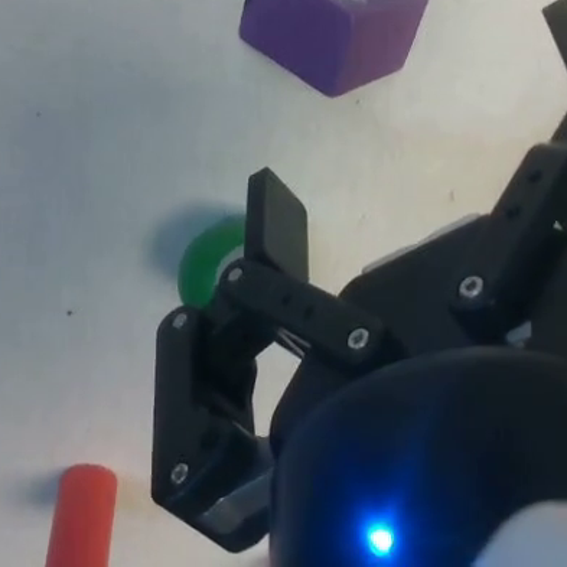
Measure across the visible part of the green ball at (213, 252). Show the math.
True size ≈ 3.9 cm
Edges: (180, 299), (239, 217)
Size in the image = √((239 − 180)² + (299 − 217)²) = 101 px
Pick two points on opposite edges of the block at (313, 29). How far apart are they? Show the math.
True size ≈ 5.8 cm
Edges: (243, 14), (409, 50)
Size in the image = √((409 − 243)² + (50 − 14)²) = 170 px
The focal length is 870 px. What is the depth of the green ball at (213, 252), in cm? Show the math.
Distance = focal length × true size ÷ size in the image = 870 × 3.9 ÷ 101 = 33.6 cm
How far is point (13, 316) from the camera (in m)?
0.38
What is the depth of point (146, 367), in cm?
40.1
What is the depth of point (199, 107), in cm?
31.4
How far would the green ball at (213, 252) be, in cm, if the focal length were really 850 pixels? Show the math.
Distance = focal length × true size ÷ size in the image = 850 × 3.9 ÷ 101 = 32.8 cm
